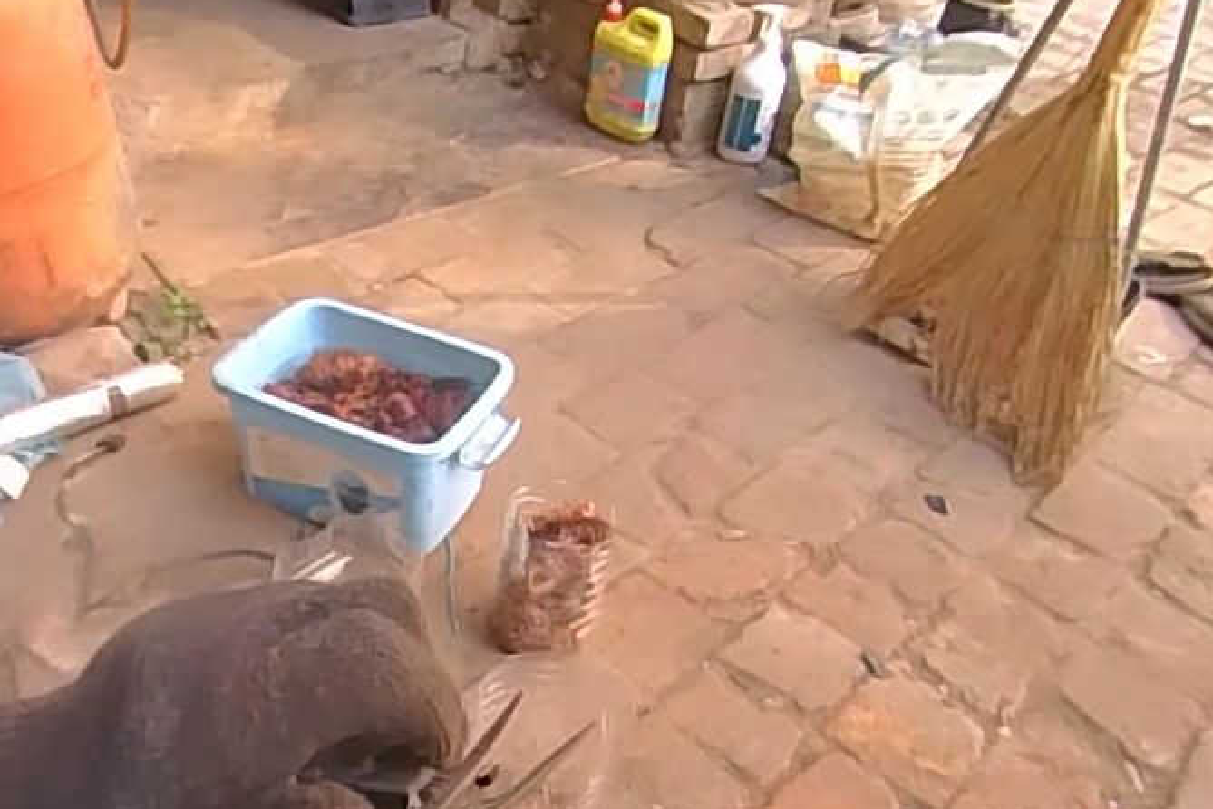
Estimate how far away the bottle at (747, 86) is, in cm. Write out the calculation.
Opposite edges: (778, 5), (736, 164)
True size ≈ 27.9 cm
Apparent size = √((778 − 736)² + (164 − 5)²) = 164 px
Focal length ≈ 1070 px
Distance from the camera = focal length × true size ÷ apparent size = 1070 × 27.9 ÷ 164 = 182.0 cm
